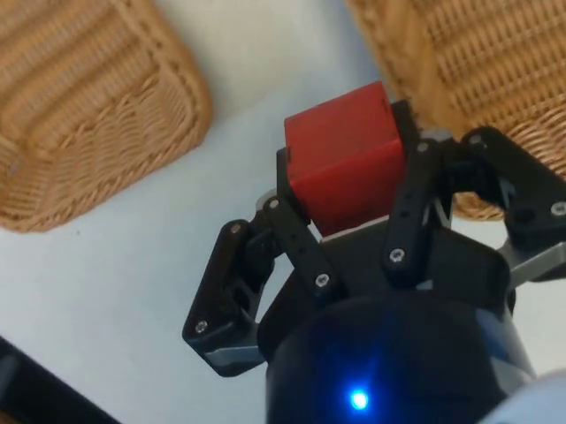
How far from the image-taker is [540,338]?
0.55 meters

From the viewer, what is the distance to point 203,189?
437 mm

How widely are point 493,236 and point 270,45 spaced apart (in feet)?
0.82

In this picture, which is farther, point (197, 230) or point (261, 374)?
point (261, 374)

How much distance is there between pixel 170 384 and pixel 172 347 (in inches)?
2.89

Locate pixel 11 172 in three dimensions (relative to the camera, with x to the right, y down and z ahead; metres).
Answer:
(-0.197, -0.035, 0.393)

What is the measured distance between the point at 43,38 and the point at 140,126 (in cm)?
8.0

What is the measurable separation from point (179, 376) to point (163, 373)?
0.02 meters

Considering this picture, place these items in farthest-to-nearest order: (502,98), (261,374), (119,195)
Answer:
(261,374)
(119,195)
(502,98)

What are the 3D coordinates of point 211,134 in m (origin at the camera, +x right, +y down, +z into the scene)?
(-0.055, -0.065, 0.403)

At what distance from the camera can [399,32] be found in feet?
0.98

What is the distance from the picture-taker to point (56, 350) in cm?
59.3

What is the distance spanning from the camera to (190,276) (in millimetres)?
507

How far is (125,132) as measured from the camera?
0.36 m

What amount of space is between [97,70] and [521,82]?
277 mm

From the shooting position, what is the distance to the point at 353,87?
372 millimetres

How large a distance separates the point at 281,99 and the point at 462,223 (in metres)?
0.19

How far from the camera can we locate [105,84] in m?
0.37

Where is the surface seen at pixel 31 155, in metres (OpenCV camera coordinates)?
(-0.188, -0.049, 0.403)

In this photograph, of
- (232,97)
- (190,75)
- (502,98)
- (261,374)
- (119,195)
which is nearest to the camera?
(190,75)

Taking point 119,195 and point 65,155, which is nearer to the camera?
point 65,155

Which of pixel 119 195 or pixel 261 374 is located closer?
pixel 119 195

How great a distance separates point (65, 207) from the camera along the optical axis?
1.213 ft
